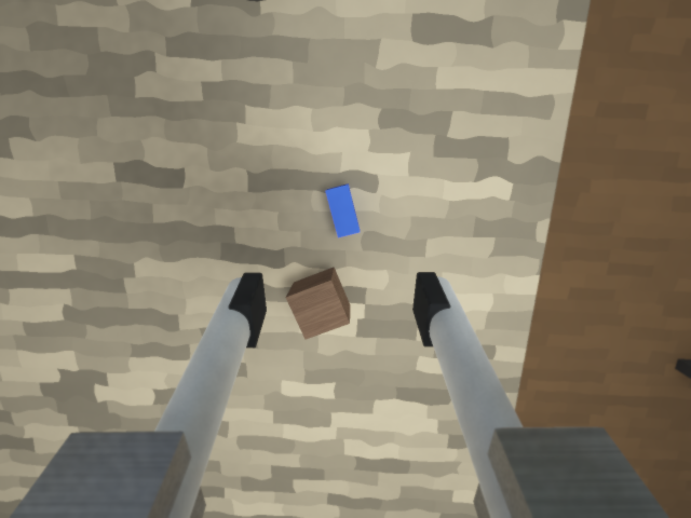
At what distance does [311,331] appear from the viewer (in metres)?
0.370

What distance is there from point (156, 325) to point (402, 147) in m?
0.344

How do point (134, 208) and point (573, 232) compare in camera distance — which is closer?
point (134, 208)

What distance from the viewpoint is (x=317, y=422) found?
0.454 m

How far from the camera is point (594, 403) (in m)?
1.231

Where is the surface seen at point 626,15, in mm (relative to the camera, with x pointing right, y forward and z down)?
(733, 948, -635)

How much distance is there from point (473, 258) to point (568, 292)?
3.062ft

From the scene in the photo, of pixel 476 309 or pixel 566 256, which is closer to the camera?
pixel 476 309

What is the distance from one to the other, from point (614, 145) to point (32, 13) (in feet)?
4.140

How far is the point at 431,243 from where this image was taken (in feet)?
1.294

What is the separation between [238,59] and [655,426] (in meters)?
1.660

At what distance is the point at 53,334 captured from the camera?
1.422ft

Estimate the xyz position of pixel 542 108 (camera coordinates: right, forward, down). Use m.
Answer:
(0.194, 0.358, -0.148)

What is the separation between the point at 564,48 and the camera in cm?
34.5

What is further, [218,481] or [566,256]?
[566,256]

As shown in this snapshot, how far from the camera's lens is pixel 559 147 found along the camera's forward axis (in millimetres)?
367

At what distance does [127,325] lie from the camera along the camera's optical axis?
0.428m
